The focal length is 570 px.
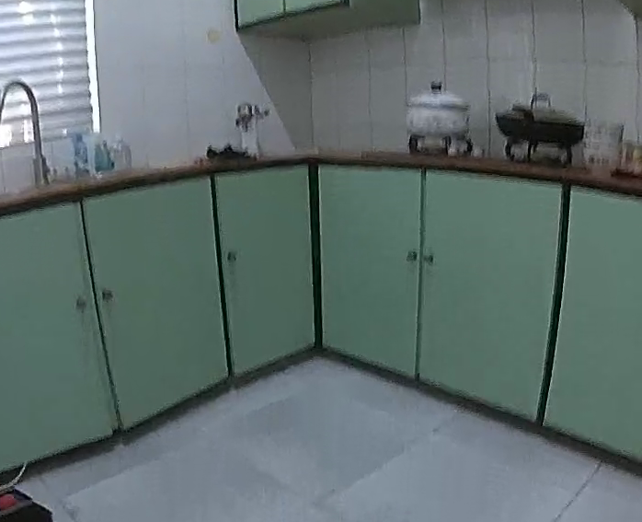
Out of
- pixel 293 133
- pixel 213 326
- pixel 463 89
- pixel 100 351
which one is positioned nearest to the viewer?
pixel 100 351

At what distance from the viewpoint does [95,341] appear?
4.914 feet

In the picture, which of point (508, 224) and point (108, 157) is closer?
point (508, 224)

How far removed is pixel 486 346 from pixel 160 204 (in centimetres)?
106.6

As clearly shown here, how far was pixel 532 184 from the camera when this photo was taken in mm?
1481

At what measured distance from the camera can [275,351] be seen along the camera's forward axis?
6.754 ft

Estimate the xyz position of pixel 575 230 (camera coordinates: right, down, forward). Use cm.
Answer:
(67.3, -11.1, 140.9)

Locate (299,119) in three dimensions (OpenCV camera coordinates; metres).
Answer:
(-0.099, -0.703, 2.727)

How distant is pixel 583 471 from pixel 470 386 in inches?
18.71

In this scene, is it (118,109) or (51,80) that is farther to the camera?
(118,109)

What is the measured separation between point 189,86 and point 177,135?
0.227 meters

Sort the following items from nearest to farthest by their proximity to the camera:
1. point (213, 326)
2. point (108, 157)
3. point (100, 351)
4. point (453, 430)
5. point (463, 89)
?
1. point (100, 351)
2. point (453, 430)
3. point (213, 326)
4. point (108, 157)
5. point (463, 89)

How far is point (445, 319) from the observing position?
177.5cm

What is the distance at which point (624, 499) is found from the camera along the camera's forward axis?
124.5 centimetres

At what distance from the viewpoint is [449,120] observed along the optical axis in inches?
75.13

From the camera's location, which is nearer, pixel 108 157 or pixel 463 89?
pixel 108 157

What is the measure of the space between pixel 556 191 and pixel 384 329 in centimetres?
80.9

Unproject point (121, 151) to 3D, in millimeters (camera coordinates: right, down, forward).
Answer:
(-737, -444, 2038)

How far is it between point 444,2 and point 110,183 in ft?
5.073

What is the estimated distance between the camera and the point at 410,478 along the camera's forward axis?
139.6cm

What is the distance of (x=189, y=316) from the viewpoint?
1742 millimetres

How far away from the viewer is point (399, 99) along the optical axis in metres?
2.430

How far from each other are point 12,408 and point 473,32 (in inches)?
82.84
